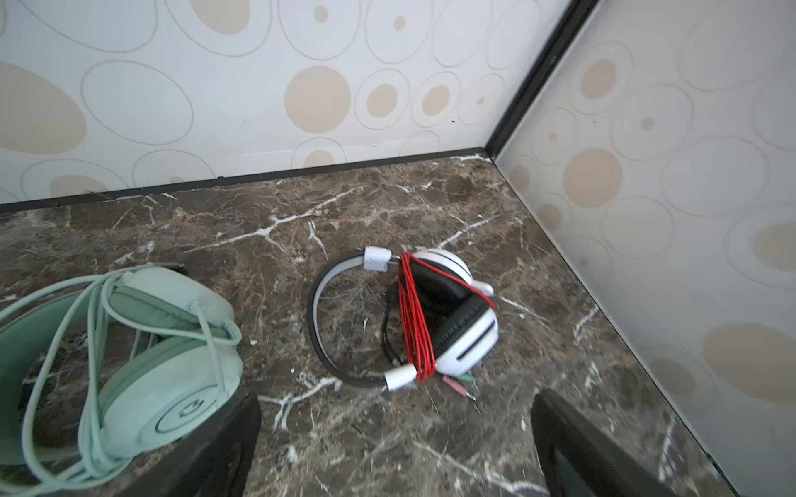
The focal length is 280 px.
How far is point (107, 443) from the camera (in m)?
0.208
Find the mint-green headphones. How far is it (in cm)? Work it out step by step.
Location: (175, 382)
Edge pixels: (95, 275), (129, 462)
Span in pixels = sqrt((129 - 95)**2 + (462 - 275)**2) = 190 px
Physical span ~ 15.5 cm
Distance = focal length * physical span / span in pixels = 280 * 15.5 / 190 = 22.8 cm
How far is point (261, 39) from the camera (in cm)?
34.3
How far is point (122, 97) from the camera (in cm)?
33.2
